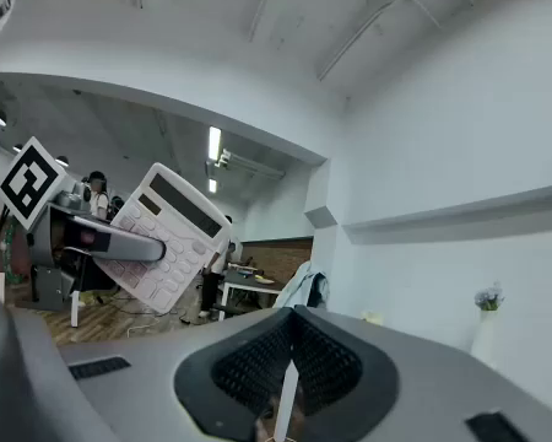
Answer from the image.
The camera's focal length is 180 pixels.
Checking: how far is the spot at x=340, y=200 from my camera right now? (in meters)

About 1.598 meters from the camera.

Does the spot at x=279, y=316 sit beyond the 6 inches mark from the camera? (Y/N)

N

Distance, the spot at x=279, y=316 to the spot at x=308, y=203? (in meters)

About 1.834 meters apart.

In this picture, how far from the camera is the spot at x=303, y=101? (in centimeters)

I'd say 171.7 centimeters.

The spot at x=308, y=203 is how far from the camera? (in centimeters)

188.4 centimeters.

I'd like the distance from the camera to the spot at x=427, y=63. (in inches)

The depth is 35.0 inches.

